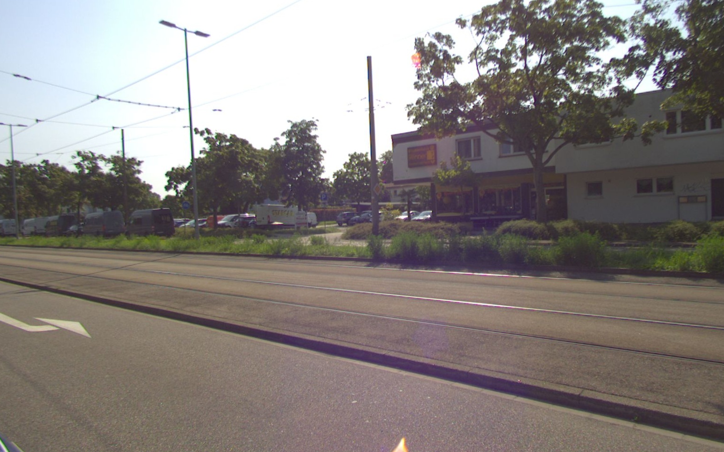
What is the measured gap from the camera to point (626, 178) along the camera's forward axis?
26.4 meters

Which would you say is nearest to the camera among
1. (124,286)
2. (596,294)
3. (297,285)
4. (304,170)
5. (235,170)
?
(596,294)

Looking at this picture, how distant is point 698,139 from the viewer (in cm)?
2245

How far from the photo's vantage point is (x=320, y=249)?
1642 cm

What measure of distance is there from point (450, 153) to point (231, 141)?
18684mm

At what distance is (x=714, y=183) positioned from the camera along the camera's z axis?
78.9 feet

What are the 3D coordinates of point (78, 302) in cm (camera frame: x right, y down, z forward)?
(-587, 155, 1001)

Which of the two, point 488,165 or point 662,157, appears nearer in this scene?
point 662,157

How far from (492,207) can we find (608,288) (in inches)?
992

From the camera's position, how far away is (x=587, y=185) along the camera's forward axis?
28.1 m

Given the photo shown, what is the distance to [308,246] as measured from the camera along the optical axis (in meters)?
17.7

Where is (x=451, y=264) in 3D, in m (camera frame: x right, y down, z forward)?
(2.33, 0.97, 12.06)

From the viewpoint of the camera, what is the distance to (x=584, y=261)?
10030 mm

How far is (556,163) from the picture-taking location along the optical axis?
27000 mm

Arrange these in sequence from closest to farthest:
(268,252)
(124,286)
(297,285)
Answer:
1. (297,285)
2. (124,286)
3. (268,252)

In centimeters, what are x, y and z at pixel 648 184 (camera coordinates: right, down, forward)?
(1628, -228, 2601)

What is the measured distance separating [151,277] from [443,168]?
2003 cm

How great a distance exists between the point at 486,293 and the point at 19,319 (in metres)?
7.98

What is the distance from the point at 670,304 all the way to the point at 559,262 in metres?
4.06

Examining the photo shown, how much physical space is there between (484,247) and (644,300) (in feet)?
16.9

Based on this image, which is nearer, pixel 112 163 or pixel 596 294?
pixel 596 294

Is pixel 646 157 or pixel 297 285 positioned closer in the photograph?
pixel 297 285

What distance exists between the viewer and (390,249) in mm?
13466
